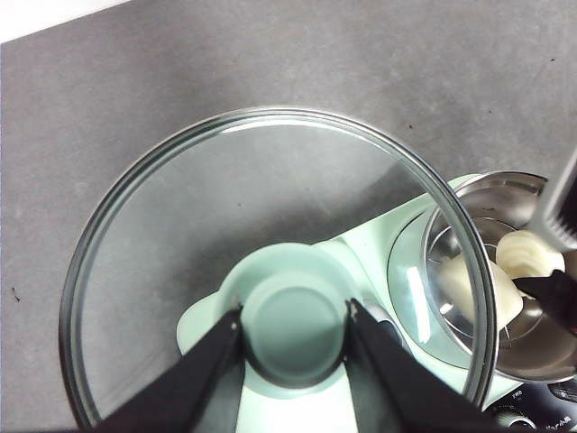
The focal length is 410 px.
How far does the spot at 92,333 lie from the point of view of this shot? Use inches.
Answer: 15.7
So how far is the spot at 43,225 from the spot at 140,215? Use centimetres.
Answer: 9.5
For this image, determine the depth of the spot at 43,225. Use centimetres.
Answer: 42.1
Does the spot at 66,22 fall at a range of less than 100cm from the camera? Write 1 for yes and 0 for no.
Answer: 1
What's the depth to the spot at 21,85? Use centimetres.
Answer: 46.0
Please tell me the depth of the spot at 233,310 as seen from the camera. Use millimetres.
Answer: 113
